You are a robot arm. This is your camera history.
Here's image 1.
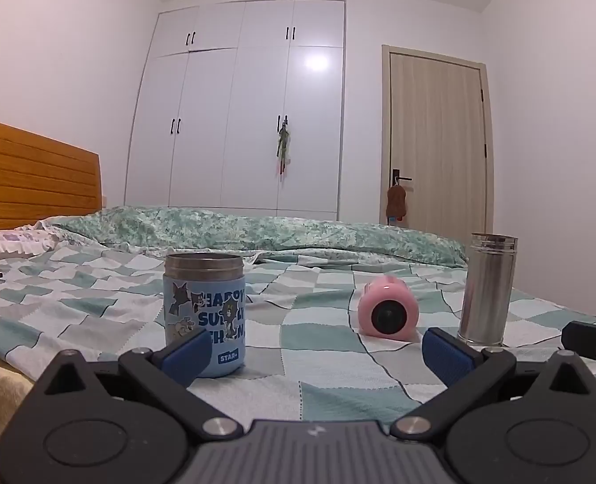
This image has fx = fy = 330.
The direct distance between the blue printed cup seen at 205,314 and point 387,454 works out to 0.24 m.
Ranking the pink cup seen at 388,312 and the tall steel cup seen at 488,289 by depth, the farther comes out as the pink cup.
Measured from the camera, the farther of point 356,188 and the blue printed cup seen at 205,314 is point 356,188.
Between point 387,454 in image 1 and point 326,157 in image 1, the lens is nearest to point 387,454 in image 1.
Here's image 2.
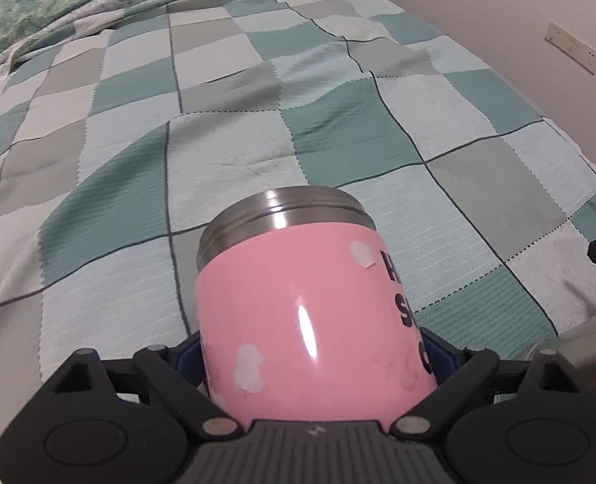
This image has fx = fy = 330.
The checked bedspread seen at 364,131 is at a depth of 0.25 m.
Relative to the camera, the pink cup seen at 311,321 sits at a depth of 0.09 m.
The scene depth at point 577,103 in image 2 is 0.82 m.
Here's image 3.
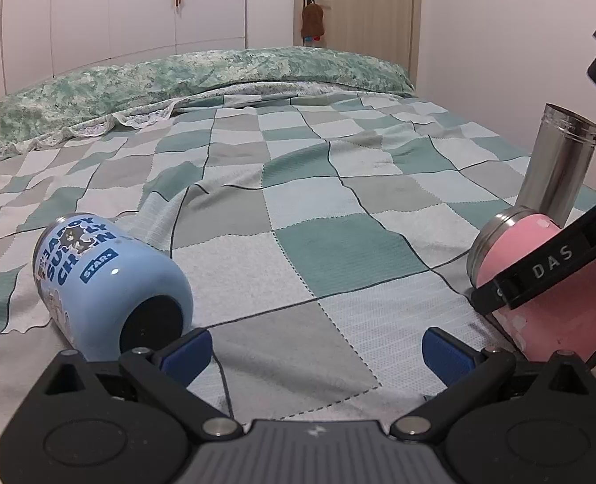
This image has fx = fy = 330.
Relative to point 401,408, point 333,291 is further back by 0.09 m.
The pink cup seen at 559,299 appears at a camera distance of 0.14 m.
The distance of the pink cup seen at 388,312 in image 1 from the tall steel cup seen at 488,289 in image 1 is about 0.13 m.
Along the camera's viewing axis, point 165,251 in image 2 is 0.18 m out.
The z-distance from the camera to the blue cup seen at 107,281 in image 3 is 0.14 m.
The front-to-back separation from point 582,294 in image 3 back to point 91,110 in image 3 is 0.64 m.
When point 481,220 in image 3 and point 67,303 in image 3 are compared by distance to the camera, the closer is point 67,303 in image 3.
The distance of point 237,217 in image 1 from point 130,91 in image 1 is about 1.83 m.
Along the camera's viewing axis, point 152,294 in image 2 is 0.17 m out.
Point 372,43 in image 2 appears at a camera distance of 0.34 m.
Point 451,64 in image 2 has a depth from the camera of 0.33 m.
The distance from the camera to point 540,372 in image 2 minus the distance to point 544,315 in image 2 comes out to -0.10 m.
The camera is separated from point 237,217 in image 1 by 1.33 m.
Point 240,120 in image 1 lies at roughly 2.31 m from the camera.
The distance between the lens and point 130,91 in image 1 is 2.25 m.
